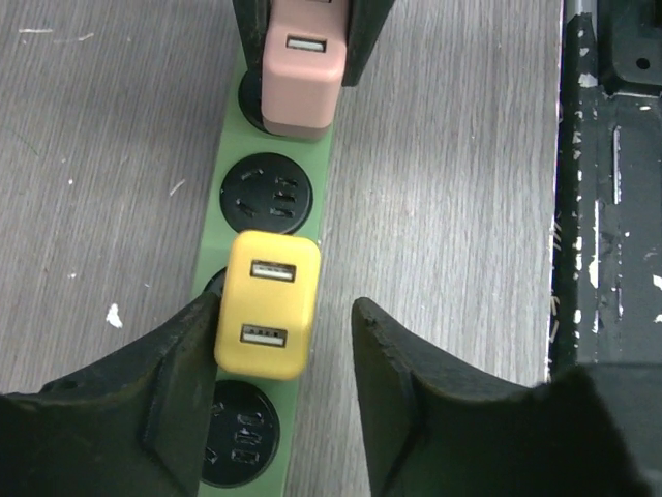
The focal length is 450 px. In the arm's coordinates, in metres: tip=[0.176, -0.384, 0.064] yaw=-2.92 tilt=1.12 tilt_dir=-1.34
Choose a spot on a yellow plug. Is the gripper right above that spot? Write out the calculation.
Yellow plug: pixel (272, 271)
Going straight down, the gripper lands at: (285, 305)
Offset right in the picture ≈ -0.003 m
Offset up in the picture ≈ 0.006 m
Picture right, in the arm's axes = (cos(yaw), sin(yaw)) = (cos(-2.92), sin(-2.92)) = (-0.976, -0.220)
Picture up, in the arm's axes = (-sin(yaw), cos(yaw)) = (0.220, -0.976)
Move = offset right · picture right + offset up · picture up = -0.003 · (-0.976, -0.220) + 0.006 · (0.220, -0.976) = (0.004, -0.005) m
Goal = tip + move = (0.176, -0.384) + (0.004, -0.005) = (0.180, -0.389) m
Length of the move = √(0.004² + (-0.005)²) = 0.006 m
Lined up (within 0.02 m)? 0.006 < 0.02, so yes
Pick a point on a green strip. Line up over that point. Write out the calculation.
Green strip: pixel (245, 140)
Going straight down, the gripper lands at: (285, 305)
Offset right in the picture ≈ -0.016 m
Offset up in the picture ≈ 0.068 m
Picture right, in the arm's axes = (cos(yaw), sin(yaw)) = (cos(-2.92), sin(-2.92)) = (-0.976, -0.220)
Picture up, in the arm's axes = (-sin(yaw), cos(yaw)) = (0.220, -0.976)
Move = offset right · picture right + offset up · picture up = -0.016 · (-0.976, -0.220) + 0.068 · (0.220, -0.976) = (0.031, -0.063) m
Goal = tip + move = (0.176, -0.384) + (0.031, -0.063) = (0.207, -0.447) m
Length of the move = √(0.031² + (-0.063)²) = 0.070 m
Lined up before moving (within 0.02 m)? 0.070 ≥ 0.02, so no
